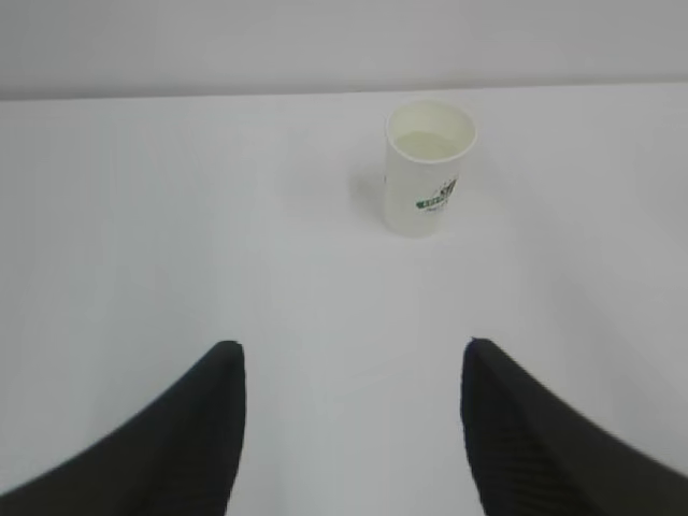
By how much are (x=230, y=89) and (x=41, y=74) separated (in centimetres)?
21.7

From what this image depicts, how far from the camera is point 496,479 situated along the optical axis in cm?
9.9

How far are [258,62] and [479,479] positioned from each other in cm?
62.1

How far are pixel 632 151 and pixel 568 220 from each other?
6.24 inches

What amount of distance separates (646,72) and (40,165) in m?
0.774

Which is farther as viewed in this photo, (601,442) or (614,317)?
(614,317)

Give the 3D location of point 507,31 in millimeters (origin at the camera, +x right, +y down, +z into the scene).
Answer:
(205, -261, 666)

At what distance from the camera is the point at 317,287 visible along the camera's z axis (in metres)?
0.468

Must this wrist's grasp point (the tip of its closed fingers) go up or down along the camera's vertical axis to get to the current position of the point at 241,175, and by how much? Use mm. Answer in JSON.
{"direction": "up", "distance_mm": 100}

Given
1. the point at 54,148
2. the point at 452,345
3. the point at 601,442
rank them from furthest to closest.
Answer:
1. the point at 54,148
2. the point at 452,345
3. the point at 601,442

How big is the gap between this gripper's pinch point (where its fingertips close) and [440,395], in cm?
31.0

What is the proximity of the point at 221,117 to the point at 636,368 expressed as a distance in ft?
1.598

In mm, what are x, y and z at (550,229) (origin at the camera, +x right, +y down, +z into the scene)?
(206, -11, 528)

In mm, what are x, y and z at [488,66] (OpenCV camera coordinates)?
(192, -231, 705)

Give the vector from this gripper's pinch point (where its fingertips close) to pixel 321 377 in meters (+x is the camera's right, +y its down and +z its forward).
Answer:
(-0.019, 0.075, 0.292)

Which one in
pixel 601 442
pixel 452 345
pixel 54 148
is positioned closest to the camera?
pixel 601 442

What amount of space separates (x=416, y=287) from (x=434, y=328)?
0.043m

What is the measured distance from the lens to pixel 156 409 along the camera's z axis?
8.8cm

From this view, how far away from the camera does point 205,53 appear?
2.075 feet

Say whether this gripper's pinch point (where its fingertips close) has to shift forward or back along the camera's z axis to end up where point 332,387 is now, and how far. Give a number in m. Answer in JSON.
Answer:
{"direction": "forward", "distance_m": 0.288}

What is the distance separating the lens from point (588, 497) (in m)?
0.064

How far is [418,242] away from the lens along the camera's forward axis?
1.668 feet

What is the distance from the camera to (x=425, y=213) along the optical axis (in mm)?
477

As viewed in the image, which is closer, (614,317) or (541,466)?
(541,466)

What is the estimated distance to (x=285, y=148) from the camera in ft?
1.926

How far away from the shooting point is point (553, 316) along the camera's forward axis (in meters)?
0.461

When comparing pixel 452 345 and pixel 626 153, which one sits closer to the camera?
pixel 452 345
